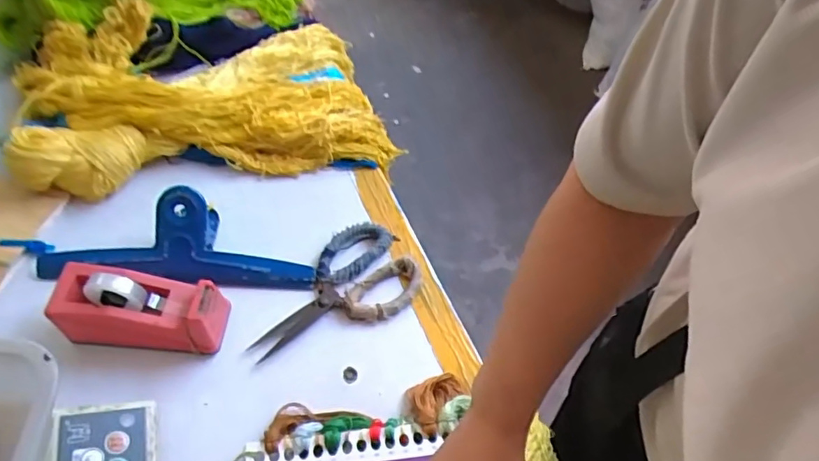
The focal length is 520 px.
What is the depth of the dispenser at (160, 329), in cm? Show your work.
Edge pixels: (49, 299), (227, 323)
True size ≈ 18.2 cm
Size in pixels = √((227 − 49)² + (323 − 299)²) = 180 px
Distance from the camera = focal length × true size / size in pixels = 520 × 18.2 / 180 = 52.6 cm
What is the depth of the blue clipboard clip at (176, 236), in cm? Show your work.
Edge pixels: (37, 257), (315, 269)
True size ≈ 30.8 cm
Size in pixels = √((315 − 37)² + (269 − 257)²) = 278 px
Distance from the camera = focal length × true size / size in pixels = 520 × 30.8 / 278 = 57.6 cm
